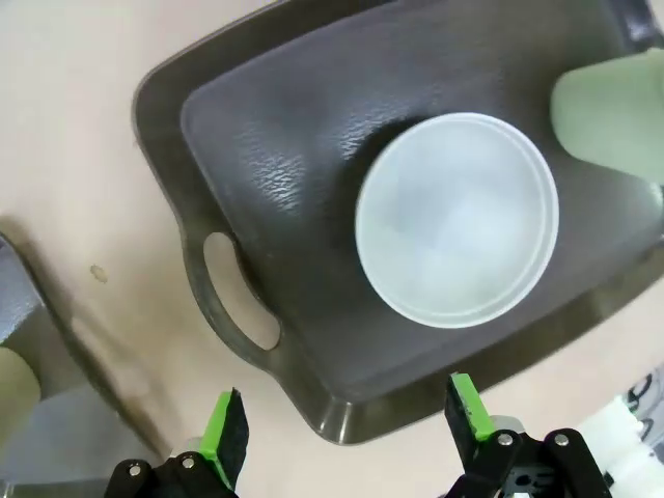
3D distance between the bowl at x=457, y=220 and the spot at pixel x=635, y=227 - 18.6 cm
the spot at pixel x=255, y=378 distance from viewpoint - 27.1 cm
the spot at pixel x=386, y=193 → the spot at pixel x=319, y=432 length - 17.5 cm
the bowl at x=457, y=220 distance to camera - 22.5 cm
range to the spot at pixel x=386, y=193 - 21.8 cm
